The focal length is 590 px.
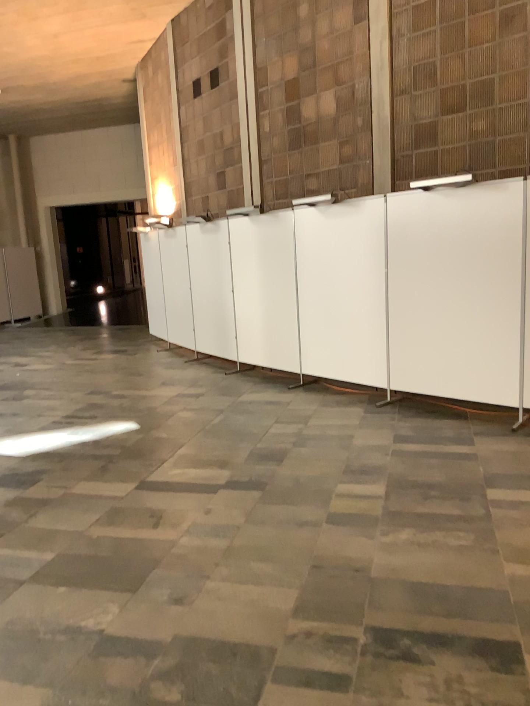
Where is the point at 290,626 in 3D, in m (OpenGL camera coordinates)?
(0.11, -1.15, -2.41)

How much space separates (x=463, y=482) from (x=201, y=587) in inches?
72.9

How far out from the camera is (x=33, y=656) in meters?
2.34

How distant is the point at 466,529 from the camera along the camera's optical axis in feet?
10.3

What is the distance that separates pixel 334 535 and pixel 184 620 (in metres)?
0.99

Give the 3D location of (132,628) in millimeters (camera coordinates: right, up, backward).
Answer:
(-553, -1195, -2471)

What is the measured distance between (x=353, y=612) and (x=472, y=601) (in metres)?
0.52

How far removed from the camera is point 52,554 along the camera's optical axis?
3.15m

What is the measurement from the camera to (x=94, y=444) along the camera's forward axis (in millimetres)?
4879

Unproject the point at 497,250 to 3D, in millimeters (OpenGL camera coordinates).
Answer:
(1880, 761, -4734)

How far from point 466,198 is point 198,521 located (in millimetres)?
3354

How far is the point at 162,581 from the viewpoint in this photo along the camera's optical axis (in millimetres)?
2812

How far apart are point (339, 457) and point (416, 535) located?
47.3 inches

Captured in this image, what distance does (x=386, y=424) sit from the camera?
16.2 feet

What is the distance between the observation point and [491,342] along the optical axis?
491 centimetres

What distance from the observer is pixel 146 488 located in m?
3.94

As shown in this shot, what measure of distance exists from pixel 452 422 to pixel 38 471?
130 inches

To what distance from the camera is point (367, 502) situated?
11.6 ft
